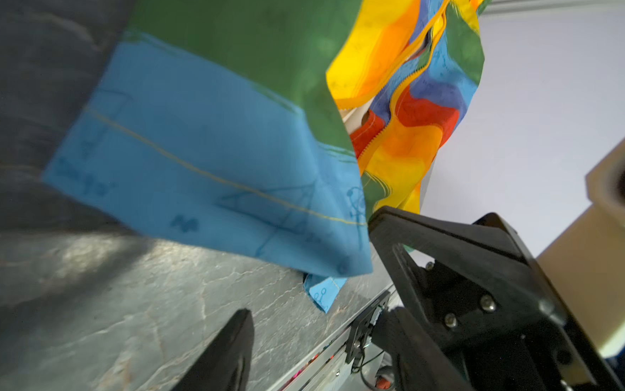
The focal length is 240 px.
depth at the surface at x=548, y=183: 58.2 cm
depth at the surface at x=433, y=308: 13.1 cm
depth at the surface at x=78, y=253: 8.4 cm
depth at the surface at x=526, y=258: 11.3 cm
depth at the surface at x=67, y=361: 9.1 cm
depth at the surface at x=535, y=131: 59.8 cm
